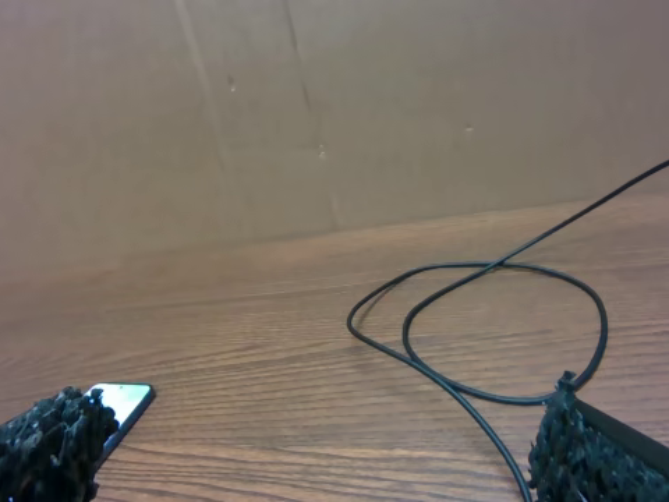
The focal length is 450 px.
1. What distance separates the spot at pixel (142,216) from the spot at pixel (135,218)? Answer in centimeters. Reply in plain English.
1.4 centimeters or so.
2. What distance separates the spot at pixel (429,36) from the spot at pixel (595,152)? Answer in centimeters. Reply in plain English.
24.4 centimeters or so.
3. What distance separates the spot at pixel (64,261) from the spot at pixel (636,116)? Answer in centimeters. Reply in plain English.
89.4 centimeters or so.
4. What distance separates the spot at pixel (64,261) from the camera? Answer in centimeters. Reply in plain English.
79.8 centimeters.
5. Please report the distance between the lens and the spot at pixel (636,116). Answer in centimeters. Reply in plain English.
Somewhere near 52.5 centimeters.
